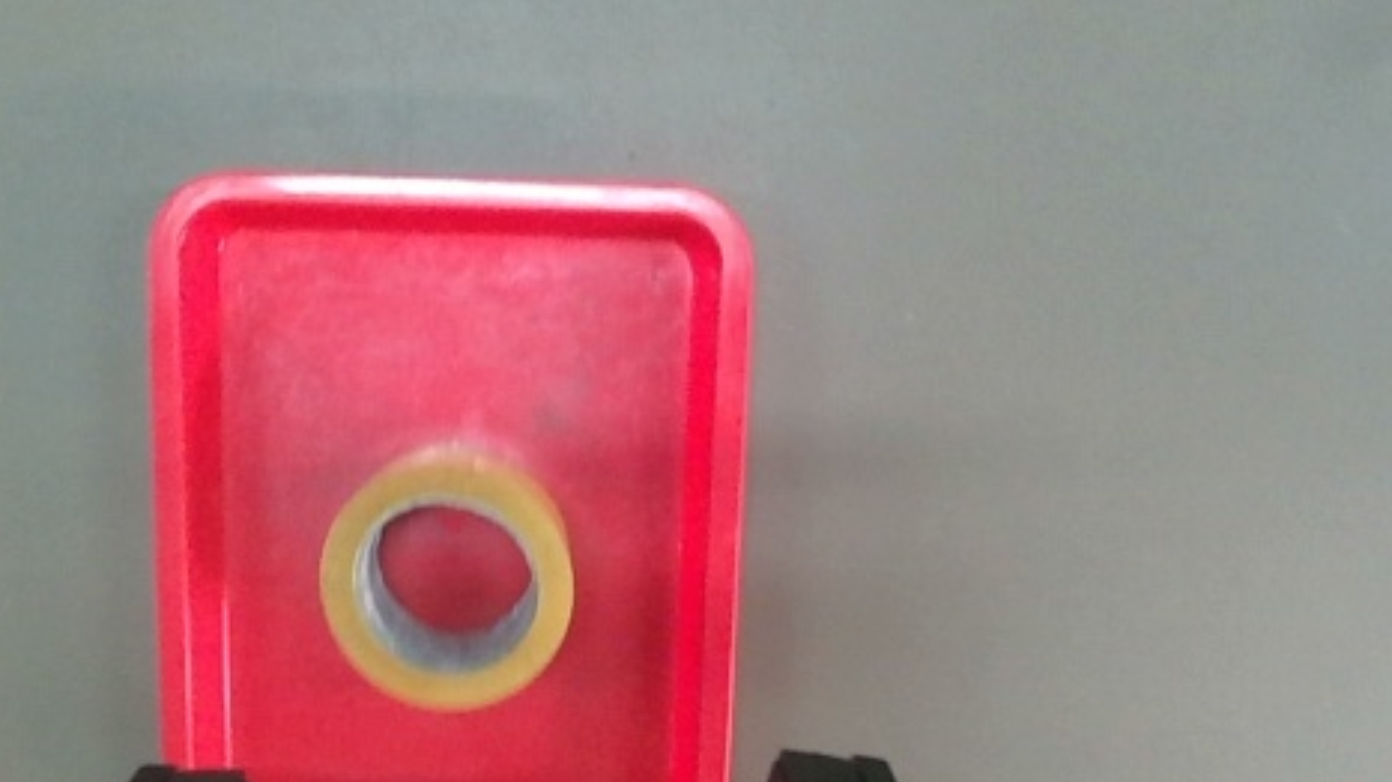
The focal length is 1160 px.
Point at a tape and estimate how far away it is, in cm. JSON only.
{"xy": [449, 670], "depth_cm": 51.6}
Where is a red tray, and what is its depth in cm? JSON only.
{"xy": [350, 323], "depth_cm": 53.7}
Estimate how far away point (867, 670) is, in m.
0.57
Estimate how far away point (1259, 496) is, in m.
0.56
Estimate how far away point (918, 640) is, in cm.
56.7
